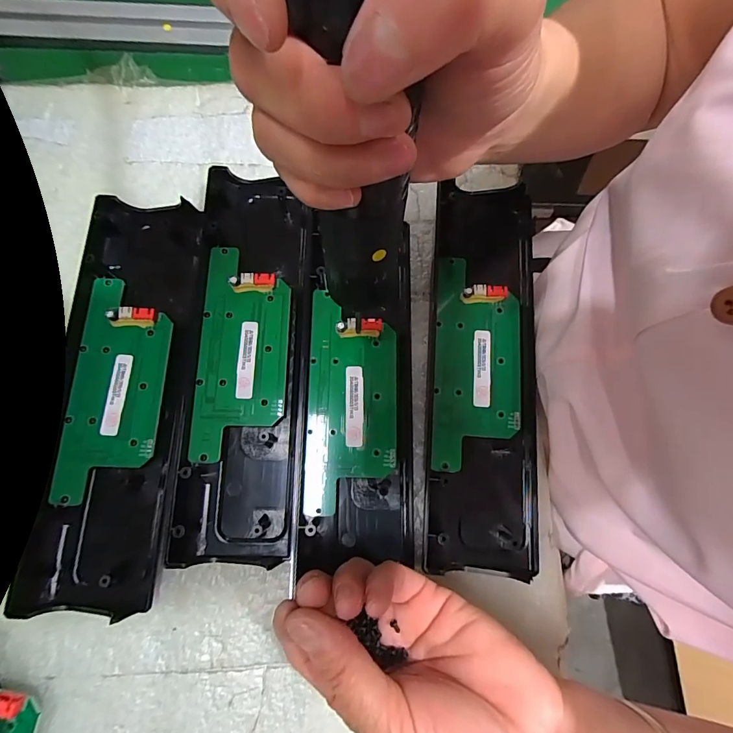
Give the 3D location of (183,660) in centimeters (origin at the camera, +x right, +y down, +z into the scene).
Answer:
(-10.1, 16.2, 22.1)

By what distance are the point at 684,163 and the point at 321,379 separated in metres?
0.19

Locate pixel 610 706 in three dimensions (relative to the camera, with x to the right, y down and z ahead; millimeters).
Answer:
(104, 145, 170)

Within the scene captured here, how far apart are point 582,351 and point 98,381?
0.28m

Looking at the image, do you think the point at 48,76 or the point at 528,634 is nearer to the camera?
the point at 528,634

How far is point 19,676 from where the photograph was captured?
0.712 ft

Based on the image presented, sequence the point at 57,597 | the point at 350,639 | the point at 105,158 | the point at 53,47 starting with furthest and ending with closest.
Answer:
1. the point at 53,47
2. the point at 105,158
3. the point at 57,597
4. the point at 350,639

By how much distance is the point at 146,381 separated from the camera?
24.5 cm

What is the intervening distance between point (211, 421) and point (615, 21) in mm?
304

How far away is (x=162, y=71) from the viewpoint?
319mm

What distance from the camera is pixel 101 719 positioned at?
21.4 cm

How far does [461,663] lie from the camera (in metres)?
0.17

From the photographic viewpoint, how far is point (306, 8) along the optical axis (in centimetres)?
13.0

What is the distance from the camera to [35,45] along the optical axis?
31.7 centimetres

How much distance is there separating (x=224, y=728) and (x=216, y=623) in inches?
2.01

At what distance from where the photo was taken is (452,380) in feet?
0.82

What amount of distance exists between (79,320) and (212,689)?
22.9 centimetres

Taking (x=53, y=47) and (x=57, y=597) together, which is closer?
(x=57, y=597)

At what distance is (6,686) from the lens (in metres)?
0.21

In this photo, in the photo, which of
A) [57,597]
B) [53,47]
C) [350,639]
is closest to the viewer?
[350,639]

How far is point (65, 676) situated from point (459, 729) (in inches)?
8.47

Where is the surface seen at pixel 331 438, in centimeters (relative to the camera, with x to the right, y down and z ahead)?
(-2.1, 4.3, 24.0)
